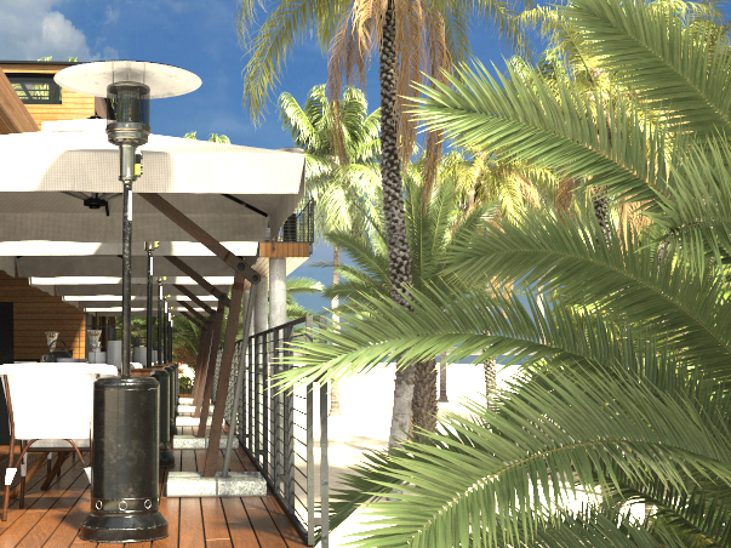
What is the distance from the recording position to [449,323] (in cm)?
465

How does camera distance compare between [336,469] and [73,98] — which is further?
[336,469]

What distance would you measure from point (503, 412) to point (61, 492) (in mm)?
2723

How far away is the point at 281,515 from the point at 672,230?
334cm

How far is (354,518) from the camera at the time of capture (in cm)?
1738

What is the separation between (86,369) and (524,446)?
2.76 m

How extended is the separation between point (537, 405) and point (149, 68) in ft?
8.37

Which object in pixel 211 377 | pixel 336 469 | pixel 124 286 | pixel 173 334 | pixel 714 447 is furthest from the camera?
pixel 173 334

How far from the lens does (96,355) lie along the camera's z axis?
6407 millimetres

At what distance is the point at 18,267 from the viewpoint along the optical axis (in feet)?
35.7

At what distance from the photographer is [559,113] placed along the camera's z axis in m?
4.20

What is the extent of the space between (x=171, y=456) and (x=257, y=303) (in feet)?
67.6

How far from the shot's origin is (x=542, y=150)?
4.08 metres

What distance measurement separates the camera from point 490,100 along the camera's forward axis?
13.5 feet

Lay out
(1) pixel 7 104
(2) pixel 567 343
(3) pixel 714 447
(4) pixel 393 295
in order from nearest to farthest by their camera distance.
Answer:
(3) pixel 714 447, (2) pixel 567 343, (1) pixel 7 104, (4) pixel 393 295

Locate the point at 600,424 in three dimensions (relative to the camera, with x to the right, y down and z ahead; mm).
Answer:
(749, 482, 3538)

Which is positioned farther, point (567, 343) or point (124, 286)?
point (124, 286)

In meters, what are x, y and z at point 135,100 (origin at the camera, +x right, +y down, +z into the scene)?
(-1.08, -0.82, 4.95)

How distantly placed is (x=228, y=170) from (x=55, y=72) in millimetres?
18127

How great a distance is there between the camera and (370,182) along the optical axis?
51.3 m

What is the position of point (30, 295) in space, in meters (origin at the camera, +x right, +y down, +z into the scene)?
(-6.94, 0.45, 21.84)

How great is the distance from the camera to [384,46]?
66.9ft
